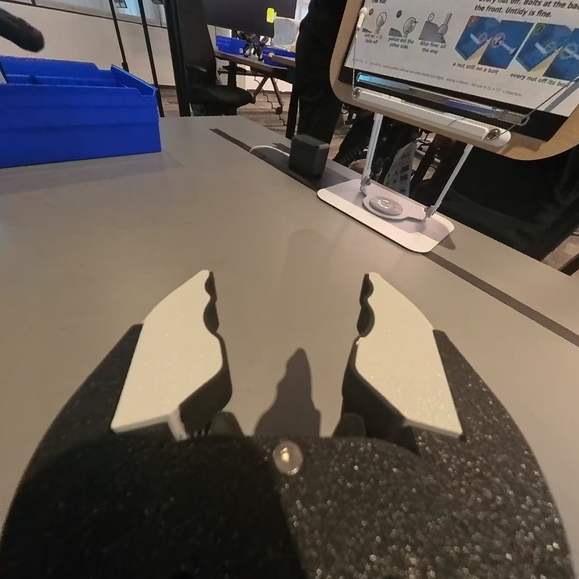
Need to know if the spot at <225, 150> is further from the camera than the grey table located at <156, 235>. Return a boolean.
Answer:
true
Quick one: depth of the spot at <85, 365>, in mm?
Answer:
Roughly 189 mm.
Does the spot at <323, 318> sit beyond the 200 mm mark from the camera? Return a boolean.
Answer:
true
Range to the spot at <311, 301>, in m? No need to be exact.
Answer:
Around 0.27 m.
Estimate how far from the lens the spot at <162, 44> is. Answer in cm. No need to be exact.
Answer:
It's about 390 cm away.
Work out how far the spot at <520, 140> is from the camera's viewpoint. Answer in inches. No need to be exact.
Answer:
Roughly 11 in.
